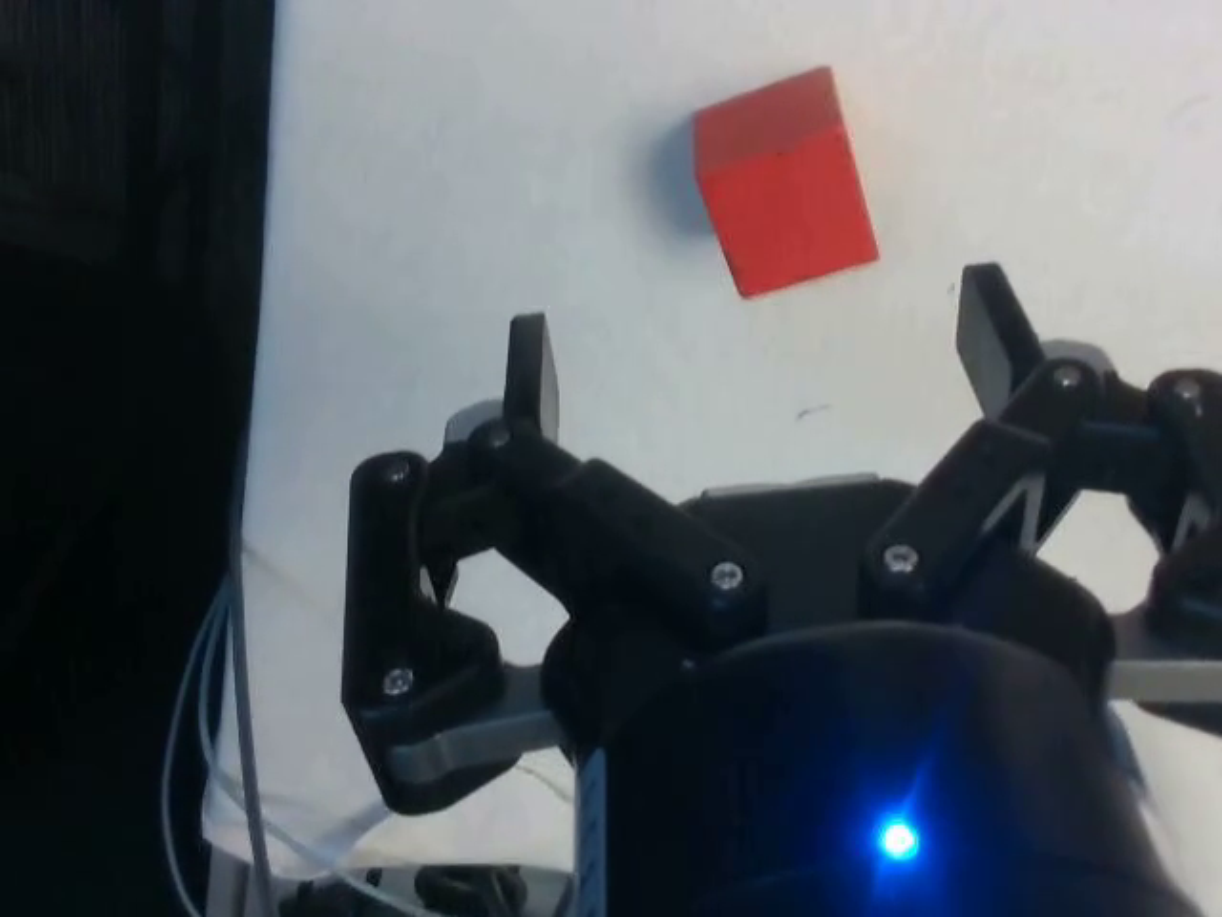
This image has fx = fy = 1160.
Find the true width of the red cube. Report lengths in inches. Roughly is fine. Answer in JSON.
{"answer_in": 2}

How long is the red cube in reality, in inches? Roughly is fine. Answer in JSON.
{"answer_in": 3}

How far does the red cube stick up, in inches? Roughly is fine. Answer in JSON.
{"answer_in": 2}

